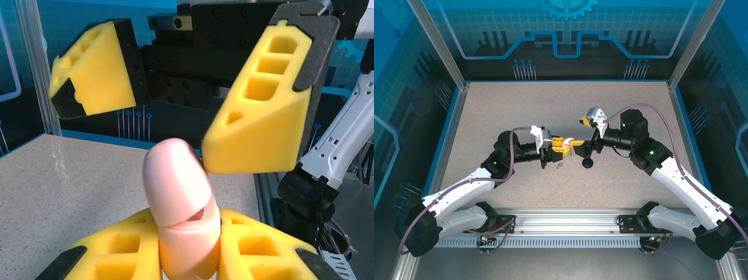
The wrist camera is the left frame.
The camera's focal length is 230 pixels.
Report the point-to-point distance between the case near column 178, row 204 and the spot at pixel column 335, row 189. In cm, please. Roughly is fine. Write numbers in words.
thirty-nine centimetres
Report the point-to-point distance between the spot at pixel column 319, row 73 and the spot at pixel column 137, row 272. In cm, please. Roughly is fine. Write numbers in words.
eight centimetres
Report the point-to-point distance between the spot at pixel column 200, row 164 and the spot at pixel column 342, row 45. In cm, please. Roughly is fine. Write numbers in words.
sixty-eight centimetres
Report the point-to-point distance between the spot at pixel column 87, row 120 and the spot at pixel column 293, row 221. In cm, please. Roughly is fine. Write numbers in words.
seventy-one centimetres
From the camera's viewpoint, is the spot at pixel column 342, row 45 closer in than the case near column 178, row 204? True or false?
false
